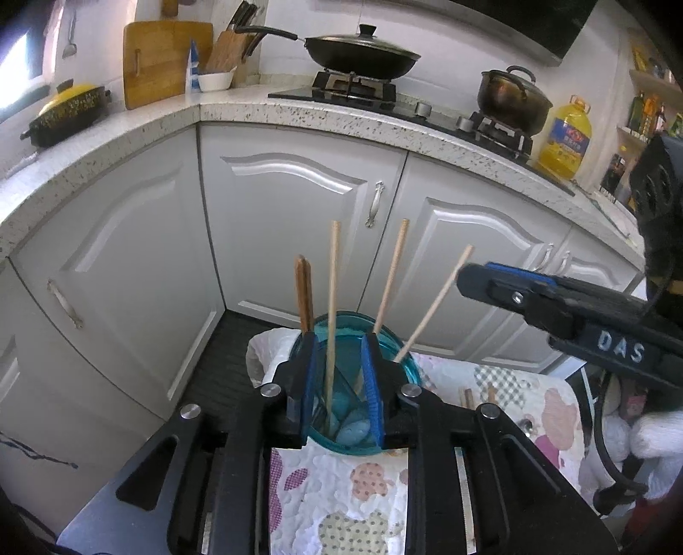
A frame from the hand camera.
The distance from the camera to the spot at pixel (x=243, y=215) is 23.7 in.
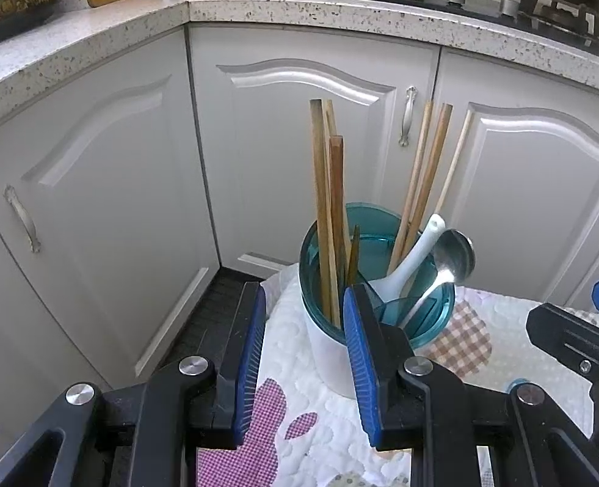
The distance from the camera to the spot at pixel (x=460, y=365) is 13.7 in.
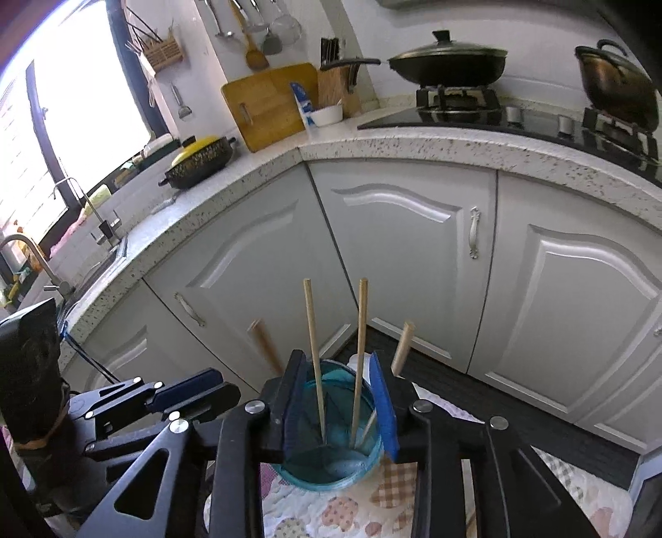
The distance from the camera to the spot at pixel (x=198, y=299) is 20.0 in.
